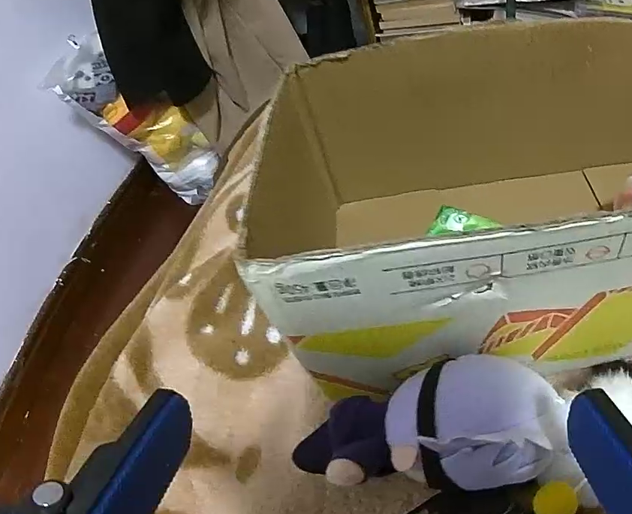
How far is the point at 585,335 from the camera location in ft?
0.54

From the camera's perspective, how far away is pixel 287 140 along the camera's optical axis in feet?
0.71

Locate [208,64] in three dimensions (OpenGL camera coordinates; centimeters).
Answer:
(-23.1, 39.3, -88.1)

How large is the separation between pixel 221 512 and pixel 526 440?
0.543ft

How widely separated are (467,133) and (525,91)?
0.140 feet

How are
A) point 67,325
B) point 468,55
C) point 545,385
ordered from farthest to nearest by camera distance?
point 67,325 > point 468,55 > point 545,385

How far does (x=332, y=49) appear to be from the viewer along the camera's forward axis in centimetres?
99.8

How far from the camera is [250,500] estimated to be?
0.21 metres

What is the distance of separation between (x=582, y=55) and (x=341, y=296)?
193 millimetres

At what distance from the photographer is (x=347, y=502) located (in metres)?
0.19

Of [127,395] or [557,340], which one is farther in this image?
[127,395]

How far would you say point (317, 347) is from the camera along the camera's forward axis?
173mm

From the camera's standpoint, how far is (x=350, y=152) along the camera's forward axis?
27.2 cm

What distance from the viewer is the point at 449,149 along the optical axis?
26.4 cm

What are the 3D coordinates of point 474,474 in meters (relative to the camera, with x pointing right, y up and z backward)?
(0.049, -0.070, -0.130)

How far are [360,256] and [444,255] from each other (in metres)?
0.02

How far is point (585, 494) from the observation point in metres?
0.13

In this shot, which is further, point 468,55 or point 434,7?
point 434,7

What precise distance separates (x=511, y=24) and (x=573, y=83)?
52mm

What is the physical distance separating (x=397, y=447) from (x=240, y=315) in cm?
17.0

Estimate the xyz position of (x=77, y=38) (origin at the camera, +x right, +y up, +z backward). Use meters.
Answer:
(-0.541, 0.472, -0.842)

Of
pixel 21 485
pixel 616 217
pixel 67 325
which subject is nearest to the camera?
pixel 616 217

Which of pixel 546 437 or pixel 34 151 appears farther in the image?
pixel 34 151
